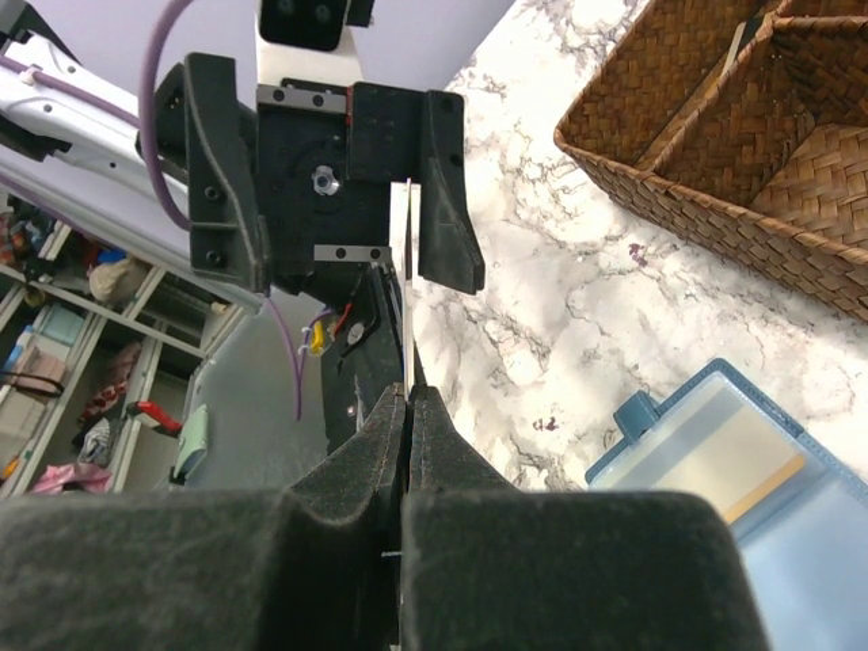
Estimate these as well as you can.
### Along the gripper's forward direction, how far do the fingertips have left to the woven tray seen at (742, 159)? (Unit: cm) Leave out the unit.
18.6

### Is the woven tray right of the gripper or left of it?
right

